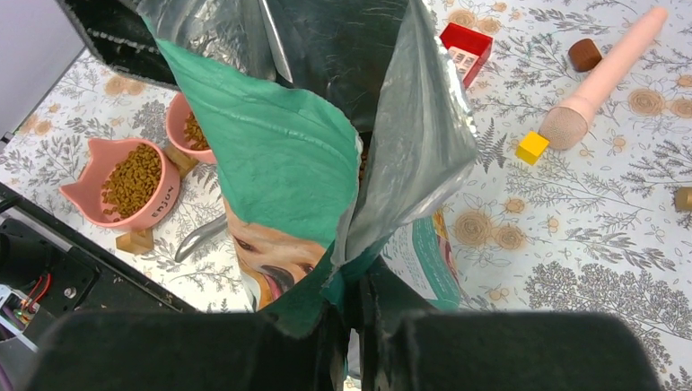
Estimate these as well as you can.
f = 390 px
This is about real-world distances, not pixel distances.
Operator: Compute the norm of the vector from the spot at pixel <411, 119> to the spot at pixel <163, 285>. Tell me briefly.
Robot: 0.49m
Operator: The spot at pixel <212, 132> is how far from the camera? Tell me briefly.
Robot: It's 0.13m away.
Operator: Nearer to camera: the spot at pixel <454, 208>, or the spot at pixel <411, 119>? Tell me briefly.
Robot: The closer one is the spot at pixel <411, 119>.
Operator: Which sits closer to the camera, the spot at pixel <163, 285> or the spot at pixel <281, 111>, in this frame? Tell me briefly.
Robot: The spot at pixel <281, 111> is nearer the lens.
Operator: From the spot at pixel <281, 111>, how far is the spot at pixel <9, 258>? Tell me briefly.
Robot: Looks like 0.54m.
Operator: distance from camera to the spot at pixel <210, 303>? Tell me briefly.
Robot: About 0.48m.
